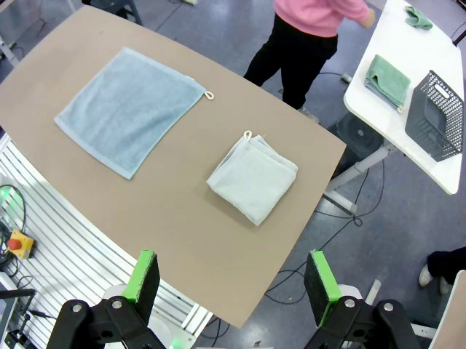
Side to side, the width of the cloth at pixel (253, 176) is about 17.1 cm.
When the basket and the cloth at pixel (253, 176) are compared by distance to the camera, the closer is the cloth.
